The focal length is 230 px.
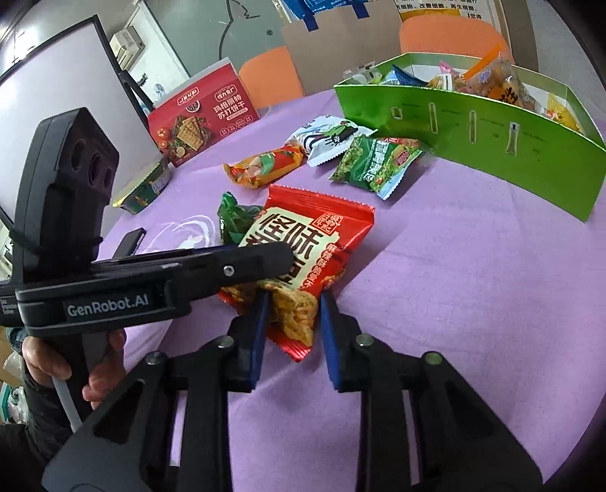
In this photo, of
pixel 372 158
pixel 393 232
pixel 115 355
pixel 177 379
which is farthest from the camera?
pixel 372 158

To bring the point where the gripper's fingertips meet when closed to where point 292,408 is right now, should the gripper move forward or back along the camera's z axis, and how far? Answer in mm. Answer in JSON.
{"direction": "back", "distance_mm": 28}

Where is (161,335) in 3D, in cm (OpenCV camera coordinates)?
(-11.3, 8.5, 16.6)

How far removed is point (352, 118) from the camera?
0.744ft

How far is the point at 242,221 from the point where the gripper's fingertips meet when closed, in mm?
84

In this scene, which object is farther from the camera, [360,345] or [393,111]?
[393,111]

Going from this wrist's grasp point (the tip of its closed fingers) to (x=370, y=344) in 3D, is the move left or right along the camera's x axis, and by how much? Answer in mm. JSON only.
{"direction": "right", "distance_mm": 28}

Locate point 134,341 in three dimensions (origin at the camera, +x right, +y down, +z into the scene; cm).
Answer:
(-16.0, 10.4, 17.8)

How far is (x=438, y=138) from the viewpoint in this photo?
162 mm

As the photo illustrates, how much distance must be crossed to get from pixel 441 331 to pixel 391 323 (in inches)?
1.14

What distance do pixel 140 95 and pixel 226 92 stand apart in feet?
1.364

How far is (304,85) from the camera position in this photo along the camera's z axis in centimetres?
73.9

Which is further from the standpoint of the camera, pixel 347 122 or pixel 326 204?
pixel 347 122

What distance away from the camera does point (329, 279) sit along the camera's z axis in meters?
0.126

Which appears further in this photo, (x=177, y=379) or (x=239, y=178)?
(x=239, y=178)

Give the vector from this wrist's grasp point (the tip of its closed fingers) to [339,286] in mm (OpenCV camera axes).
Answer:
(28, -6, 11)

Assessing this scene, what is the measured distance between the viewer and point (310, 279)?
12.4cm

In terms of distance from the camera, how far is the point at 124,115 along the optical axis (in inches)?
22.04

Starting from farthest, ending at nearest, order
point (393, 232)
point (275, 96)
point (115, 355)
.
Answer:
point (275, 96) → point (393, 232) → point (115, 355)

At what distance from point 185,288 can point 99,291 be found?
0.032m

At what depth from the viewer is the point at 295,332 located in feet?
0.381

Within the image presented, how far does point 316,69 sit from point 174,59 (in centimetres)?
118.5

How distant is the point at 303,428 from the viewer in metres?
0.091

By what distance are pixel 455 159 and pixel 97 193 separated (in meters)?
0.278

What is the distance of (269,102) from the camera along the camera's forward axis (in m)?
0.872

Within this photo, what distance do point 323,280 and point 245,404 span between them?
8.9 centimetres

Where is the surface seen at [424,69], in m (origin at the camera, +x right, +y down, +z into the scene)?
(0.213, -0.271, 0.255)
